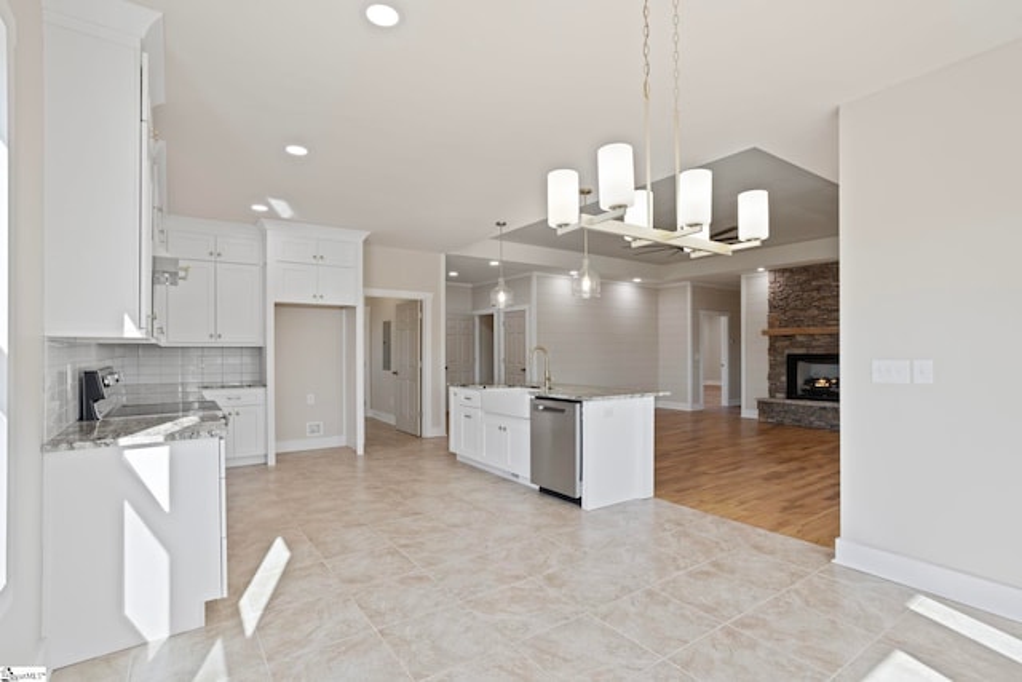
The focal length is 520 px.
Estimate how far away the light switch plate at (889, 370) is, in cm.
271.9
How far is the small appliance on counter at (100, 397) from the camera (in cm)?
269.3
